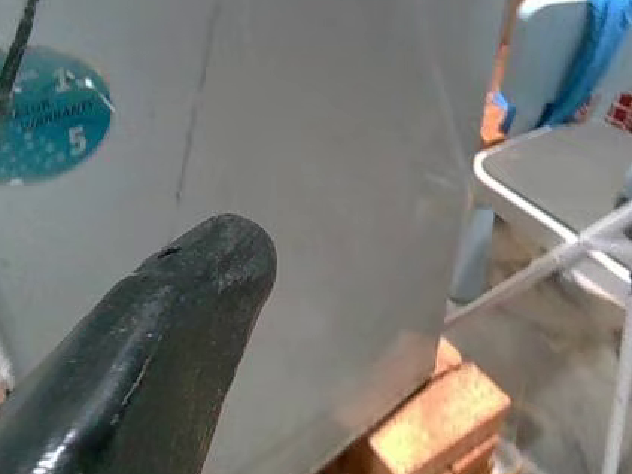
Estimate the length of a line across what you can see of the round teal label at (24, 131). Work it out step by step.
Actual size ~ 5.8 cm
Edges: (18, 71), (29, 182)
Size in pixels = sqrt((29 - 18)**2 + (182 - 71)**2) = 112 px
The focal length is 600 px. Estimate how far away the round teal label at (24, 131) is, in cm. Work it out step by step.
Distance = focal length * actual size / size in pixels = 600 * 5.8 / 112 = 31.1 cm
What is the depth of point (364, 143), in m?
0.49
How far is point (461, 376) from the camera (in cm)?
86.9
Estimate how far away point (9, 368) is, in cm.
36.6
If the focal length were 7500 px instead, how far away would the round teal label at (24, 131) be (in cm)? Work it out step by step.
Distance = focal length * actual size / size in pixels = 7500 * 5.8 / 112 = 388.4 cm
